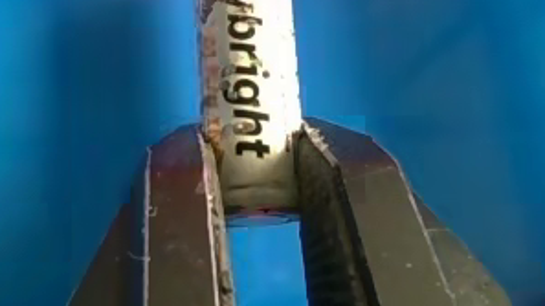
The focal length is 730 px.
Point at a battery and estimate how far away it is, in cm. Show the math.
Location: (252, 116)
Edge pixels: (198, 51), (294, 46)
Size in the image = sqrt((294 - 198)^2 + (51 - 46)^2) = 96 px
Real size: about 1.3 cm
Distance from the camera = focal length * real size / size in the image = 730 * 1.3 / 96 = 9.9 cm
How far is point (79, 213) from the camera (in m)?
0.106
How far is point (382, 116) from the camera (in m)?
0.113
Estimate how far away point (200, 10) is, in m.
0.101
